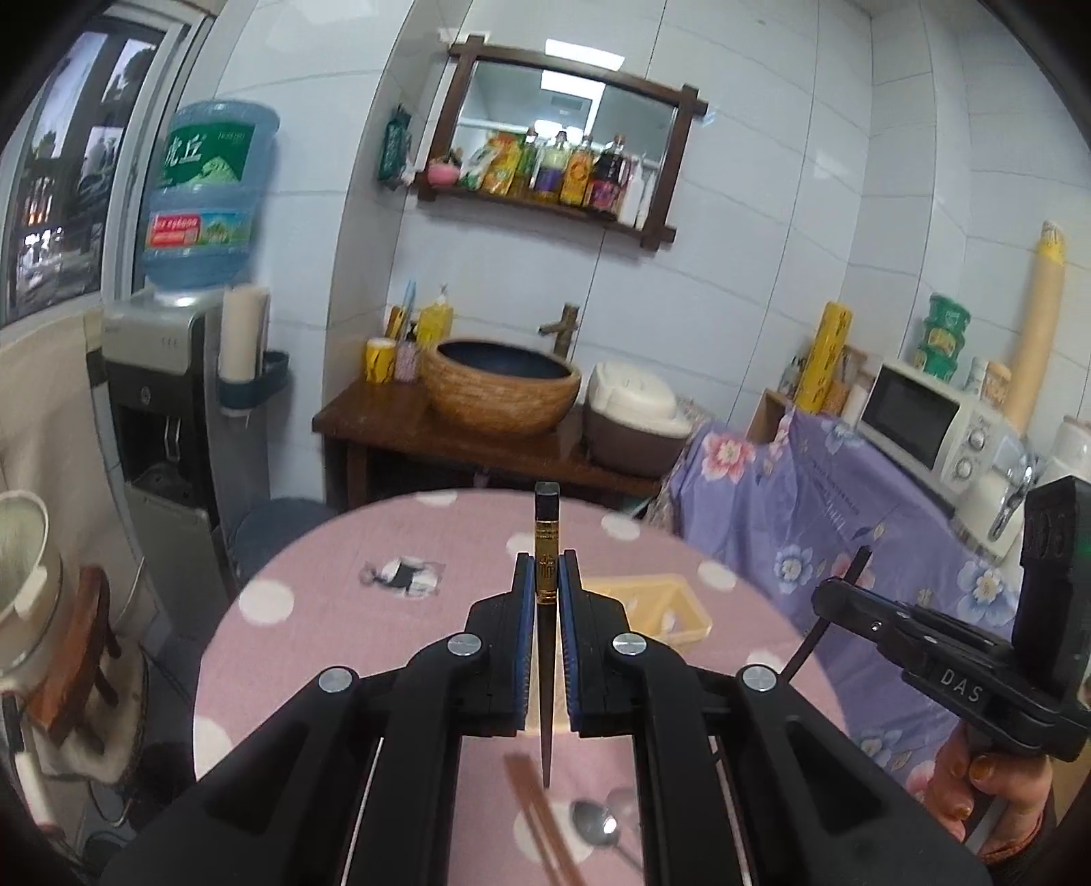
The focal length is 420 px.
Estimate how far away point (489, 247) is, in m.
1.104
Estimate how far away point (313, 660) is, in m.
0.348
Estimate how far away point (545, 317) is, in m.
1.209
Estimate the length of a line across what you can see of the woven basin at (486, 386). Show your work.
True size ≈ 35.4 cm
Opposite edges: (421, 372), (571, 405)
Size in pixels = √((571 - 421)² + (405 - 372)²) = 154 px
